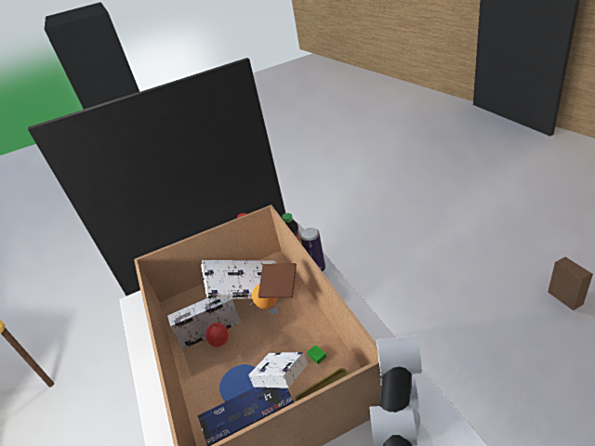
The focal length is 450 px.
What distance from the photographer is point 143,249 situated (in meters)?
1.456

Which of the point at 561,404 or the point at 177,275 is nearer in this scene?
the point at 177,275

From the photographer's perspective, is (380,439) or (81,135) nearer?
(380,439)

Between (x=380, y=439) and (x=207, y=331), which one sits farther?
(x=207, y=331)

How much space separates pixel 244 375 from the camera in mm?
1033

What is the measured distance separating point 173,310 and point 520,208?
2.183 metres

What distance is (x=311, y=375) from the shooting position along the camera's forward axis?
3.302 ft

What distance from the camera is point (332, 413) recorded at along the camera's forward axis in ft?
2.745

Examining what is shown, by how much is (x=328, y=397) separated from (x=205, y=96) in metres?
0.899

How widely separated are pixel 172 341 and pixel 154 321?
0.127 m

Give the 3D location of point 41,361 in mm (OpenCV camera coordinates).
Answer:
(-1339, 727, 2328)

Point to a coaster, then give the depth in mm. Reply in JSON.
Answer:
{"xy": [236, 382], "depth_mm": 1023}

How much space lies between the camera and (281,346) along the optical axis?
1.086 metres

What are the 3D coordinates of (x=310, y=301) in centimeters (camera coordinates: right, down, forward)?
(3.3, 20.9, 118.4)

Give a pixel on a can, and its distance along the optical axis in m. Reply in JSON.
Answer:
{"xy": [313, 246], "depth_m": 1.199}

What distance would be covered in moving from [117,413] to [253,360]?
1.286 meters

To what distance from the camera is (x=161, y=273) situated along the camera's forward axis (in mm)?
1236

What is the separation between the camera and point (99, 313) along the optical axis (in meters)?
2.542

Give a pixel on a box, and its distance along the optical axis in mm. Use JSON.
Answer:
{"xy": [242, 412], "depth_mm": 859}

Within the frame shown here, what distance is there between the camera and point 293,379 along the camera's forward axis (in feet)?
2.801
